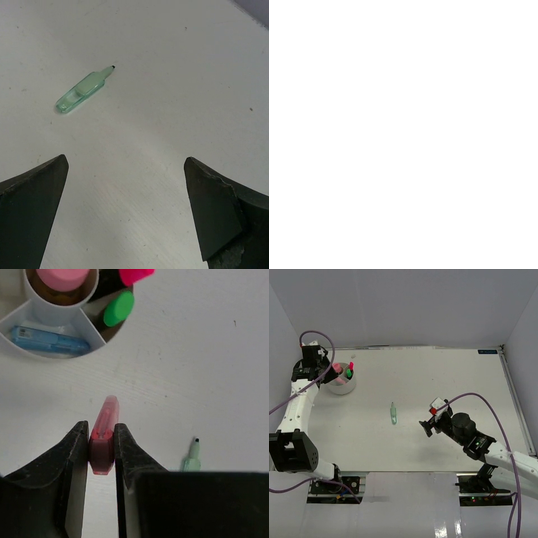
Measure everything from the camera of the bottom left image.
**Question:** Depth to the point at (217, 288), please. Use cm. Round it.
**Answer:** Estimated at 41 centimeters.

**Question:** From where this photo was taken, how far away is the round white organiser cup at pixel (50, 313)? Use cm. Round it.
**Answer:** Looks like 24 centimeters.

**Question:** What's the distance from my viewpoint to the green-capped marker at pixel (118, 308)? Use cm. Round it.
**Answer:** Close to 22 centimeters.

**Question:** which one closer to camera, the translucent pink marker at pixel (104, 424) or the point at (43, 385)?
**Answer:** The translucent pink marker at pixel (104, 424) is closer.

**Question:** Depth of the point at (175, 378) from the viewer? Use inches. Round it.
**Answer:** About 16 inches.

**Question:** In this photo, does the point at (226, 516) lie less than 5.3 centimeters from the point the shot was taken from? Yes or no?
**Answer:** yes

